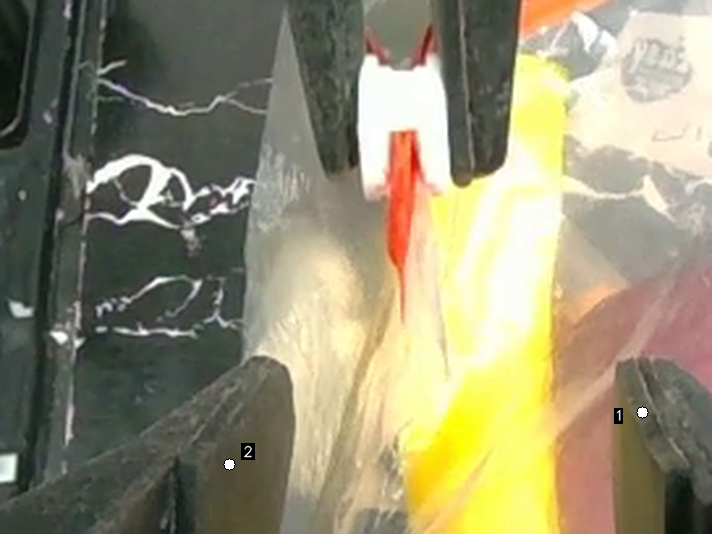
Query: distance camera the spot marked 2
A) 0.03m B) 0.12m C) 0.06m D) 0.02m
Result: B
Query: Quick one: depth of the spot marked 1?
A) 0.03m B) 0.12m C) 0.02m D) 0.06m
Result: B
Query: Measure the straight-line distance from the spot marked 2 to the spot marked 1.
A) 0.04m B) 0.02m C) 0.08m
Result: A
